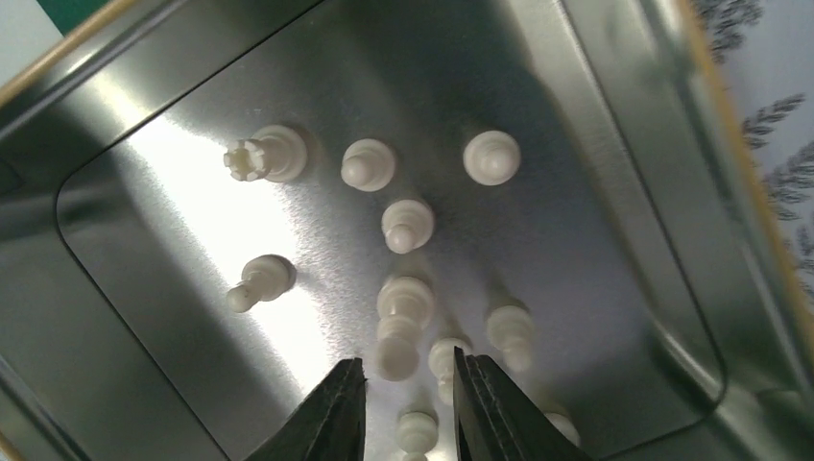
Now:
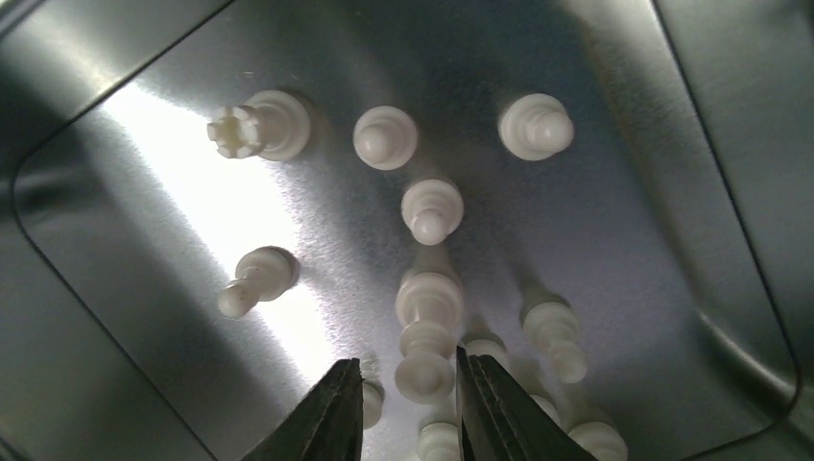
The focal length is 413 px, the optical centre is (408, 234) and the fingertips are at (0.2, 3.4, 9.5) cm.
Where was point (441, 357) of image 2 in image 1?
[411, 346]
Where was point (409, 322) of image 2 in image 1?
[385, 316]
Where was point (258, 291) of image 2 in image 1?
[260, 291]
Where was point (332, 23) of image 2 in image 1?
[327, 72]
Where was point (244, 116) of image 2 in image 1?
[253, 148]
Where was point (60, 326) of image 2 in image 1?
[87, 320]
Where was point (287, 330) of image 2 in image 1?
[284, 328]
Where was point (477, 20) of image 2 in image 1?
[444, 71]
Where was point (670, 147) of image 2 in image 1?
[606, 175]
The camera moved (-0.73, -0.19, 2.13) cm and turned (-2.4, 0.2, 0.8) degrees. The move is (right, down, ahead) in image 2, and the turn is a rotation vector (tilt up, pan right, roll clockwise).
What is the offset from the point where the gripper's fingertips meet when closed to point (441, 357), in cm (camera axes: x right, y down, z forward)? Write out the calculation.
In image 1: (411, 346)
Lens distortion: small
Corrected for the turn = (411, 346) rotated by (2.4, -0.2, -0.8) degrees = (411, 328)
Disparity in x = 411 - 441 = -30 px
Pixels from centre = 411 - 408 = 3 px
Depth = (focal length * move right - pixels from centre * move ahead) / disparity = (413 * (-0.73) - 3 * 2.13) / (-30) = (-301.49 - 6.39) / (-30) = -307.88 / (-30) = 10.3 cm
Right of the camera = (x - centre x) * depth / focal length = (441 - 408) * 10.3 / 413 = 0.8 cm
Down from the camera = (y - centre y) * depth / focal length = (357 - 234) * 10.3 / 413 = 3.1 cm
From the fingertips = (right, down, depth) - fingertips = (0.8, 3.1, 10.3) - (0.2, 3.4, 9.5) = (0.6, -0.3, 0.8) cm
Would the fingertips close on that exact spot? maybe
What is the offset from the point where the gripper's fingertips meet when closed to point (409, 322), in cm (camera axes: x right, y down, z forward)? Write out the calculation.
In image 1: (385, 316)
Lens distortion: small
Corrected for the turn = (385, 316) rotated by (2.4, -0.2, -0.8) degrees = (385, 298)
Disparity in x = 385 - 409 = -24 px
Pixels from centre = 385 - 408 = -23 px
Depth = (focal length * move right - pixels from centre * move ahead) / disparity = (413 * (-0.73) - (-23) * 2.13) / (-24) = (-301.49 - (-48.99)) / (-24) = -252.5 / (-24) = 10.5 cm
Right of the camera = (x - centre x) * depth / focal length = (409 - 408) * 10.5 / 413 = 0.0 cm
Down from the camera = (y - centre y) * depth / focal length = (322 - 234) * 10.5 / 413 = 2.2 cm
From the fingertips = (right, down, depth) - fingertips = (0.0, 2.2, 10.5) - (0.2, 3.4, 9.5) = (-0.2, -1.2, 1.0) cm
Would the fingertips close on that exact spot? maybe
